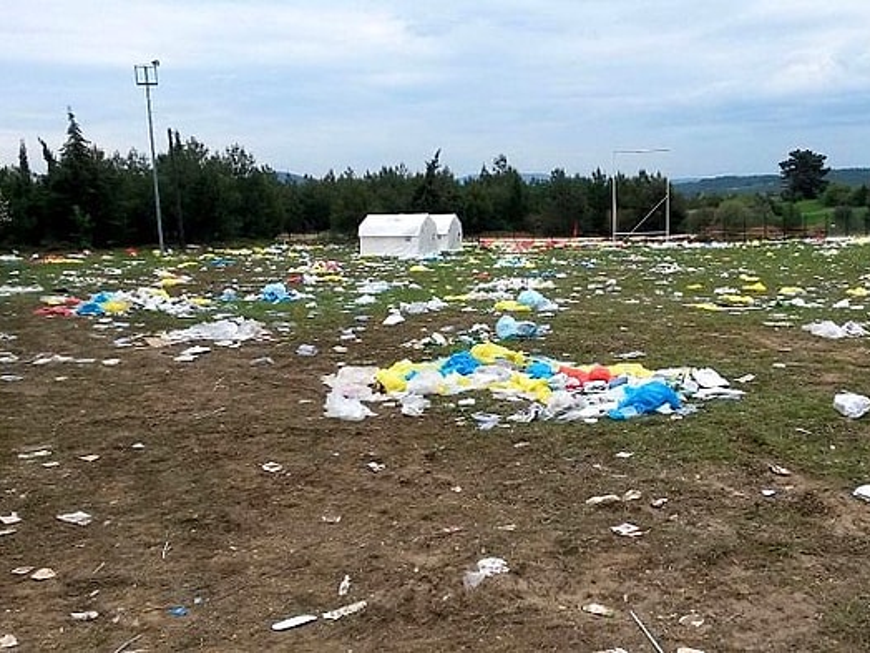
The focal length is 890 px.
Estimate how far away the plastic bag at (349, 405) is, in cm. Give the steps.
Opposite edges: (323, 405), (375, 414)
Actual size: about 37.1 cm
Size in pixels = sqrt((375 - 323)^2 + (414 - 405)^2) = 53 px
Distance from the camera = focal length * actual size / size in pixels = 890 * 37.1 / 53 = 623.0 cm
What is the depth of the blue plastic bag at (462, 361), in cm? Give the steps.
Opposite edges: (441, 364), (480, 364)
Actual size: about 31.2 cm
Size in pixels = 480 - 441 = 39 px
Distance from the camera = focal length * actual size / size in pixels = 890 * 31.2 / 39 = 712.0 cm
